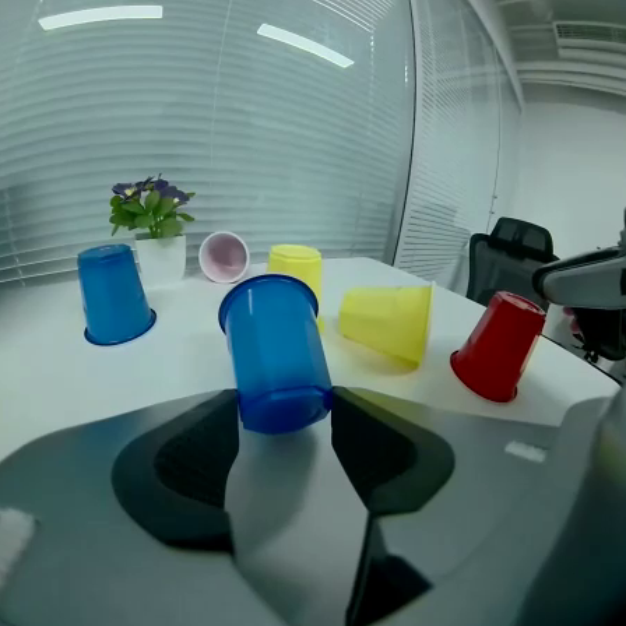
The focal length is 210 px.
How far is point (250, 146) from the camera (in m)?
0.339
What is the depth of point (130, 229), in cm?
20.4
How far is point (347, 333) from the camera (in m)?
0.190
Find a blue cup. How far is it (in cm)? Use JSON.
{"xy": [274, 350], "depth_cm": 10.0}
